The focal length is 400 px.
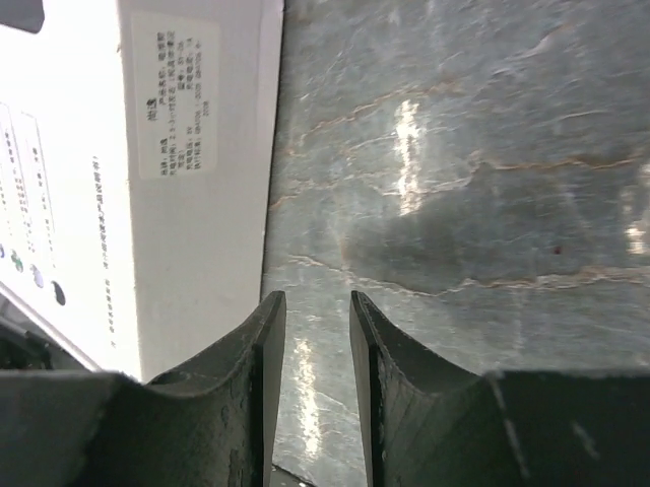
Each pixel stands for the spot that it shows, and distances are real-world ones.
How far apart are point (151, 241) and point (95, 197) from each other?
26 millimetres

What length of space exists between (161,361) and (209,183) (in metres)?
0.074

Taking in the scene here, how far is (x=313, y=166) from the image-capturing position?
161mm

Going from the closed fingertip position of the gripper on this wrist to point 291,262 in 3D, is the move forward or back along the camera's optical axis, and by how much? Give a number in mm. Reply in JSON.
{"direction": "forward", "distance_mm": 35}

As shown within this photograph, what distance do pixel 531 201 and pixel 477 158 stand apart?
0.83 inches

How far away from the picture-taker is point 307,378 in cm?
20.3

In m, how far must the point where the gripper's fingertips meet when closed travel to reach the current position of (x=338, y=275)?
0.025

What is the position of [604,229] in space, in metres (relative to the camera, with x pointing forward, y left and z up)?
(0.113, -0.081, 0.004)

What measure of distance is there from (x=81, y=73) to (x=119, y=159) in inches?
1.13

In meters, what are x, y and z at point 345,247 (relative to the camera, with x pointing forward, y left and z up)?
(0.165, -0.009, -0.001)

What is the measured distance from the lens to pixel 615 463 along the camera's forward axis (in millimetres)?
29

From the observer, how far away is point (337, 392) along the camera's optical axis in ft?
0.636

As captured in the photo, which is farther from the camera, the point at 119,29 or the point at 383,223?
the point at 383,223

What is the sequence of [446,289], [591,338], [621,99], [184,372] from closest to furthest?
1. [184,372]
2. [621,99]
3. [591,338]
4. [446,289]

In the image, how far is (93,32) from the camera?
11.4 centimetres

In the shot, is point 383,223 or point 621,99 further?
point 383,223

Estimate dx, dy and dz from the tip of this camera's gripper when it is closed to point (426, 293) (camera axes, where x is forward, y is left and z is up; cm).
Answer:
(0.2, -4.1, 0.2)

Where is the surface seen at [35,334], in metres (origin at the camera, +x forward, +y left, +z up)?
(0.418, 0.306, -0.096)

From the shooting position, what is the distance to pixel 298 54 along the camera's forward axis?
0.490ft

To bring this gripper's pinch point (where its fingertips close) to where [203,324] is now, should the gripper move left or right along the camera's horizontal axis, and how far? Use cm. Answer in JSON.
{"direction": "left", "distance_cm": 4.8}

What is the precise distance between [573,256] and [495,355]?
0.046 metres

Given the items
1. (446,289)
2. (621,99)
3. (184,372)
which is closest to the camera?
(184,372)

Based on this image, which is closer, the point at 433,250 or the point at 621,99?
the point at 621,99

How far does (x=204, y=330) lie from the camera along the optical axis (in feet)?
0.544

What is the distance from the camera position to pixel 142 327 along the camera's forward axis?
148 mm

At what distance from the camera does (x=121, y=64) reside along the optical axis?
113 millimetres
